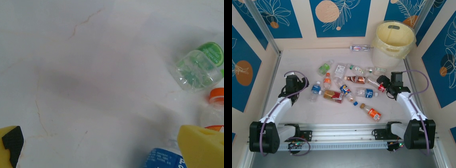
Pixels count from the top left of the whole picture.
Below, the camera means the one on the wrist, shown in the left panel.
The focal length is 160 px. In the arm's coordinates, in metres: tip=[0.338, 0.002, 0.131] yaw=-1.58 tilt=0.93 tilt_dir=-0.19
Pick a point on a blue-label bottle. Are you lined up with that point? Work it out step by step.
Blue-label bottle: pixel (163, 161)
Going straight down, the gripper lands at: (78, 142)
Offset right in the picture: about 0.083 m
Offset up in the picture: about -0.019 m
Picture right, in the arm's axes = (cos(yaw), sin(yaw)) = (cos(-1.58), sin(-1.58)) = (-0.009, -1.000)
Picture up, in the arm's axes = (-sin(yaw), cos(yaw)) = (1.000, -0.009)
Move = offset right * picture right + offset up * picture up = 0.083 * (-0.009, -1.000) + (-0.019) * (1.000, -0.009) = (-0.020, -0.083) m
New position = tip + move = (0.338, 0.002) + (-0.020, -0.083) = (0.318, -0.081) m
Distance to move = sqrt((-0.020)^2 + (-0.083)^2) = 0.085 m
Lined up (within 0.02 m)? 0.085 >= 0.02, so no
